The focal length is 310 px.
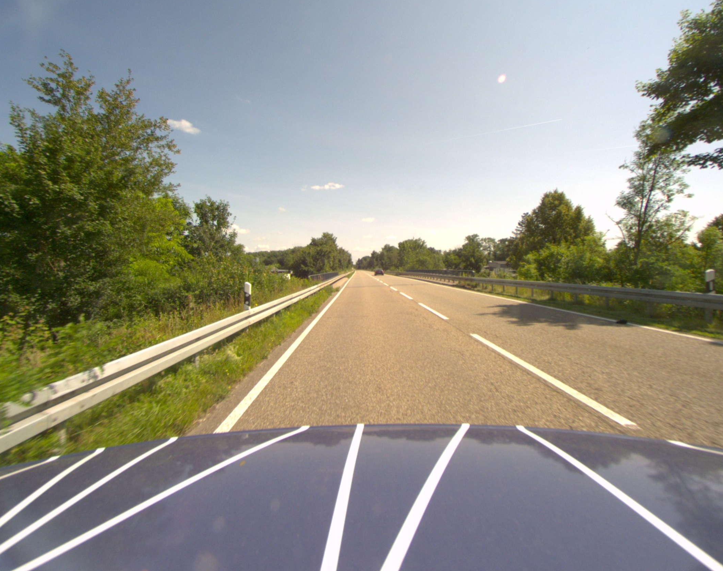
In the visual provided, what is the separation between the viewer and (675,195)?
17337 mm

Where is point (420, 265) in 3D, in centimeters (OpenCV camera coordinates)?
(1191, -413, 6206)

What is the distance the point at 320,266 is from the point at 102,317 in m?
46.5

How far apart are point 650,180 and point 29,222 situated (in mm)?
27585

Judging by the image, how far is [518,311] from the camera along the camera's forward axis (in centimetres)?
1098

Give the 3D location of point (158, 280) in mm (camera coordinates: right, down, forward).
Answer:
(-8152, -232, 12504)

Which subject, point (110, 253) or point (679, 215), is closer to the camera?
point (110, 253)

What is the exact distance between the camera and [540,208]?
32347 millimetres

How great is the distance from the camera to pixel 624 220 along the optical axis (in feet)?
67.3

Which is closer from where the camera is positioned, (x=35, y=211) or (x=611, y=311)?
(x=35, y=211)

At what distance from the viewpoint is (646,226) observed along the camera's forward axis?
17303 millimetres

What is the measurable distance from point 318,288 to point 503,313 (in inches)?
367

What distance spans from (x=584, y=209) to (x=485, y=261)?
21.7 metres

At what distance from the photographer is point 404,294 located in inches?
745

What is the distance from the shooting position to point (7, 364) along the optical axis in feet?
14.5

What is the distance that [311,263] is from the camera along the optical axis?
56.9m

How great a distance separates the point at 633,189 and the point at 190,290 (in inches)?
950

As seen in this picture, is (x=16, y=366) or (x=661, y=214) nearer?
(x=16, y=366)

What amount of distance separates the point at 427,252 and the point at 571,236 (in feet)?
137

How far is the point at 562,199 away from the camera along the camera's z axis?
3038 centimetres

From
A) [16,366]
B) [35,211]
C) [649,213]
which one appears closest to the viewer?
[16,366]

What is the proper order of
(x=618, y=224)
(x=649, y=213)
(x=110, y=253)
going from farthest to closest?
(x=618, y=224) → (x=649, y=213) → (x=110, y=253)

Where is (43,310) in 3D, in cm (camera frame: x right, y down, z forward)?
(-781, 60, 766)
